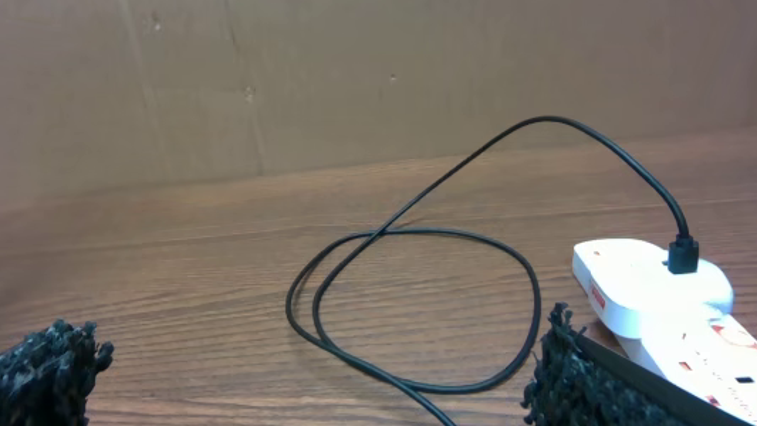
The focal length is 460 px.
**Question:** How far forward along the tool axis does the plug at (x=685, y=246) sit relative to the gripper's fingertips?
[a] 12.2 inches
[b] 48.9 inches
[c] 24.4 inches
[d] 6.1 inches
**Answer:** [d]

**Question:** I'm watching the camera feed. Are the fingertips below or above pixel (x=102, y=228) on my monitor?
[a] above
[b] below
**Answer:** [b]

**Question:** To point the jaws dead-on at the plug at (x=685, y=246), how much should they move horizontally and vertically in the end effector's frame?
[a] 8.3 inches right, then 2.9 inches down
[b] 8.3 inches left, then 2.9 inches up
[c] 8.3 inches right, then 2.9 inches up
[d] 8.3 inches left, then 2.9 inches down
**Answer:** [a]

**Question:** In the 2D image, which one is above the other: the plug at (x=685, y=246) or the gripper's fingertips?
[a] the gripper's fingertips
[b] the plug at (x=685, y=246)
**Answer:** [b]

